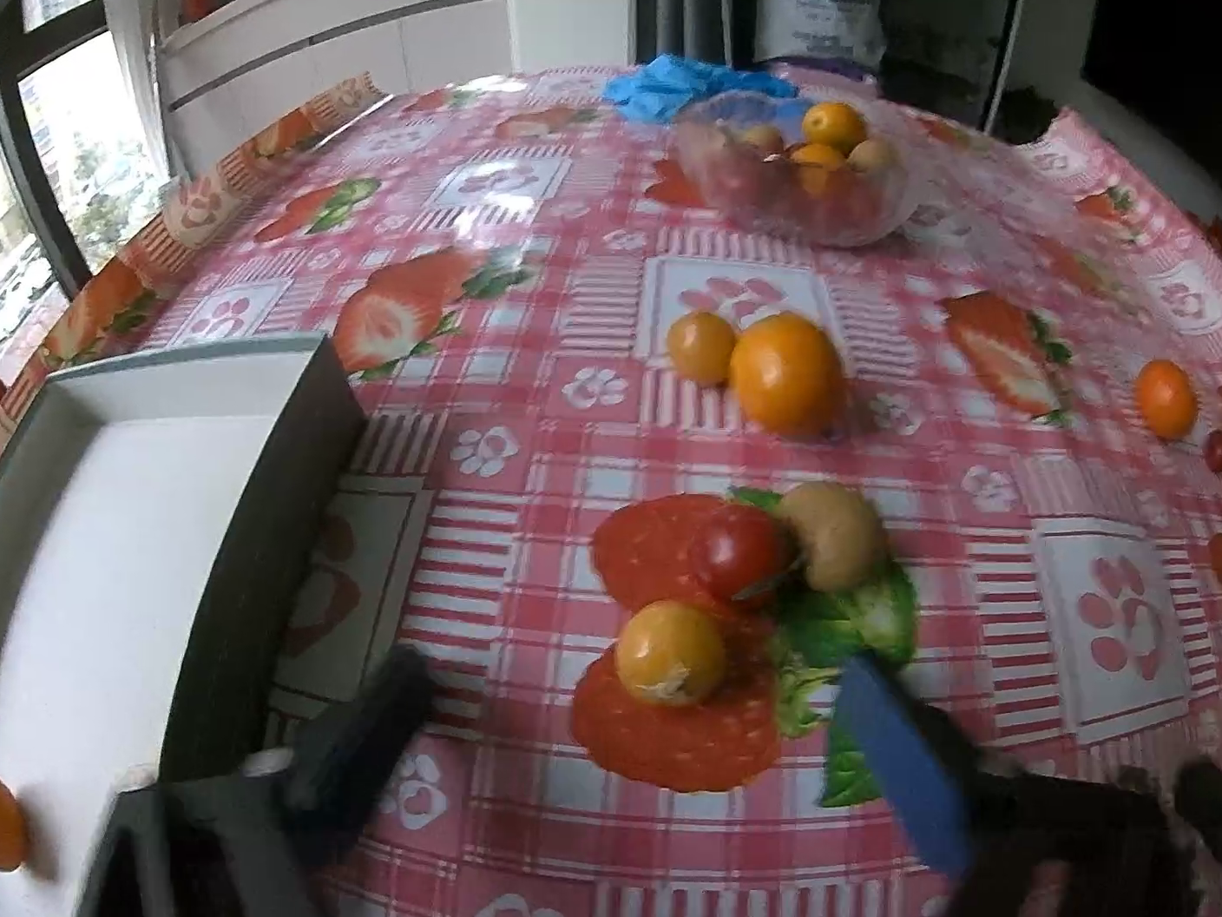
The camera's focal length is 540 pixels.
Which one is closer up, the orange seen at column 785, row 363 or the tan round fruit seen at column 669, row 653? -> the tan round fruit
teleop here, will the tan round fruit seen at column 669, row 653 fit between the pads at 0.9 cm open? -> no
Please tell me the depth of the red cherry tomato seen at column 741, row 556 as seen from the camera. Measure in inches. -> 4.3 in
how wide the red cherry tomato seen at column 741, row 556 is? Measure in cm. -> 2.1 cm
